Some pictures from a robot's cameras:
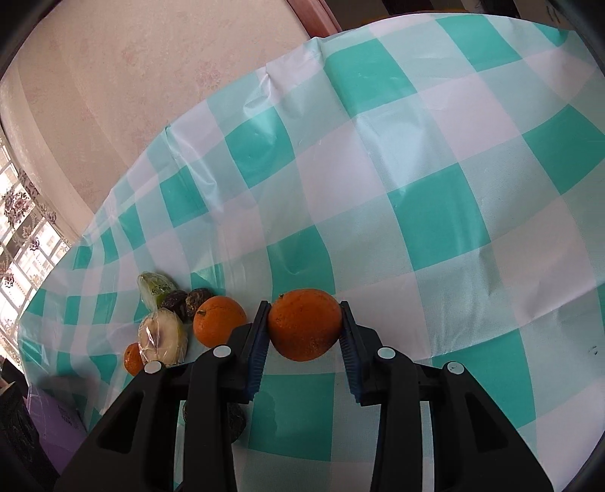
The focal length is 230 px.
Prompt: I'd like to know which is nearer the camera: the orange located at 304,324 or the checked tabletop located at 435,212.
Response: The orange.

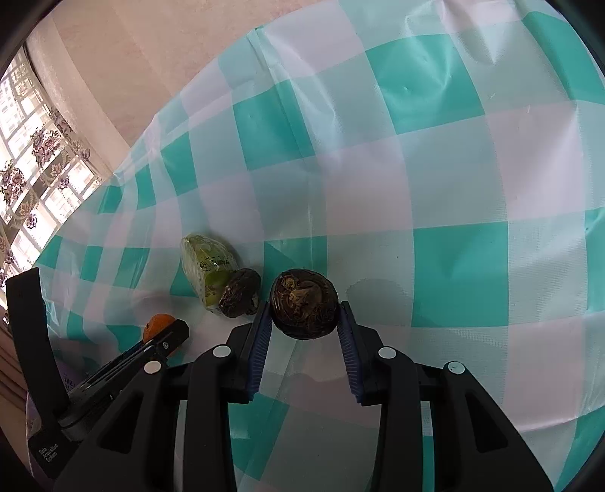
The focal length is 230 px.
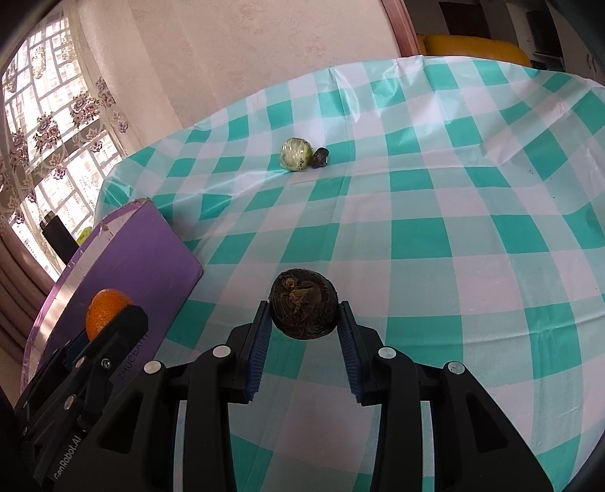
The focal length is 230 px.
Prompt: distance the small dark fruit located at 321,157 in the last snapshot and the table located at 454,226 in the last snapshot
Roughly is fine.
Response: 10 in.

